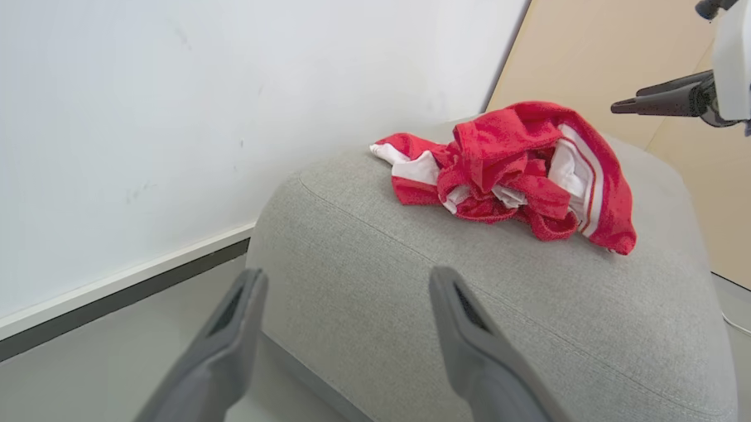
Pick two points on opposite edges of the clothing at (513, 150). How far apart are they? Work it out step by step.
Real size ≈ 14.2 cm
Endpoints: (495, 222), (527, 101)
Size in the image = sqrt((527 - 495)^2 + (222 - 101)^2) = 125 px
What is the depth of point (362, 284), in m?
0.45
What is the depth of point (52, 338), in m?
0.60
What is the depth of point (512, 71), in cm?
149.9
